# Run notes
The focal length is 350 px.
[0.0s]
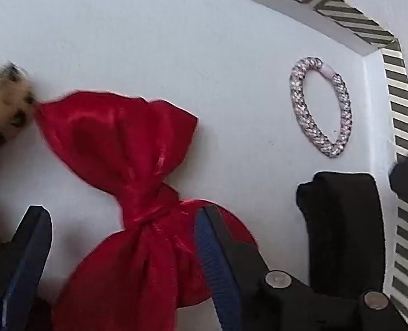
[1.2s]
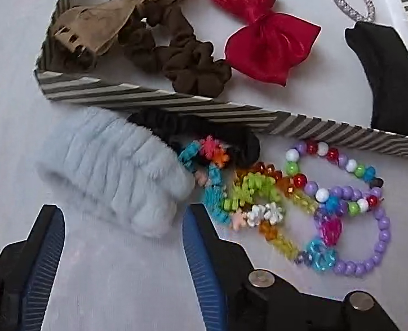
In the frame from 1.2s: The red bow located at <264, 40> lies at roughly 239 millimeters from the camera.
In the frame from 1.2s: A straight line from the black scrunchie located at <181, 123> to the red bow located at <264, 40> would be 92 millimeters long.
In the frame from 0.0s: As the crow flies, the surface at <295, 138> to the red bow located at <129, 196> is 113 millimeters.
